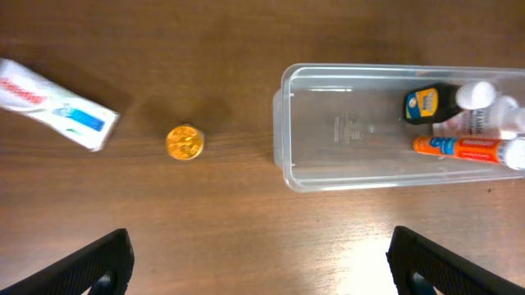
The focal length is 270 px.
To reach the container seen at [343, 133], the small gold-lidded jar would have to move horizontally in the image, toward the right.
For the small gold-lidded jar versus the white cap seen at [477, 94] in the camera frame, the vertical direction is down.
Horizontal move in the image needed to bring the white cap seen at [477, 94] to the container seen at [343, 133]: left.
